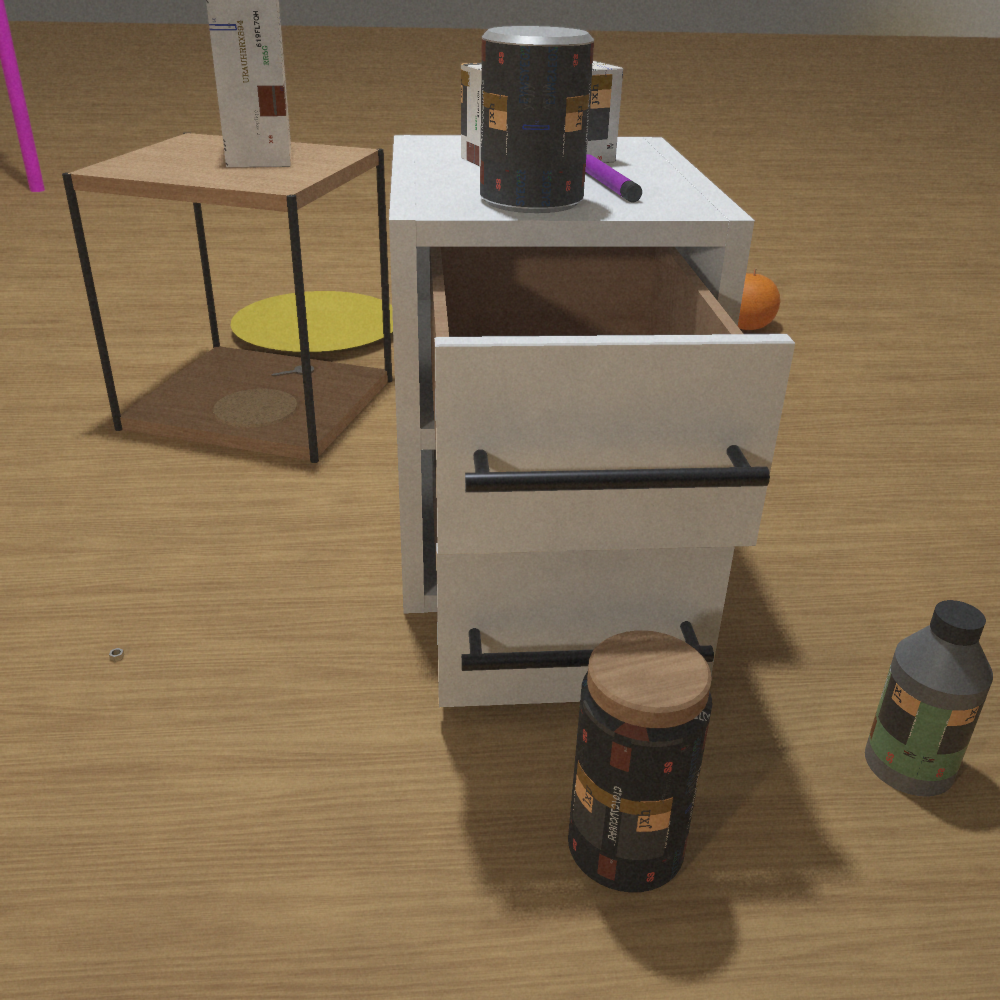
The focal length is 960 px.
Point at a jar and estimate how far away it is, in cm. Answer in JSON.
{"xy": [638, 759], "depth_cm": 51.9}
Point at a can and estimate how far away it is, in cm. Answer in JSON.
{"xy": [534, 117], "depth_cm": 62.7}
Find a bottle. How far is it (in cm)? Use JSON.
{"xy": [931, 702], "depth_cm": 61.4}
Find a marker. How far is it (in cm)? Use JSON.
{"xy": [613, 179], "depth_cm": 71.0}
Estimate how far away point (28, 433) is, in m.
1.067
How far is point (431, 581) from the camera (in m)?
0.819
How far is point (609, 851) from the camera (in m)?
0.563
